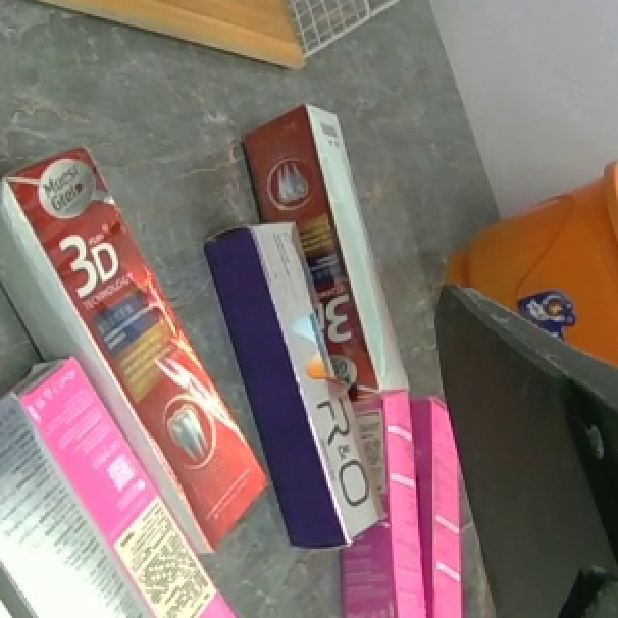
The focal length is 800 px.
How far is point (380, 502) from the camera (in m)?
0.470
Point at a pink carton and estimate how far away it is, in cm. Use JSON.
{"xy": [382, 584], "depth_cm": 46.6}
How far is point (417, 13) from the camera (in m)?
0.932
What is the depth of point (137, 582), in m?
0.338
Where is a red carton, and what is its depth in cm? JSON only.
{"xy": [78, 282], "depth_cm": 36.5}
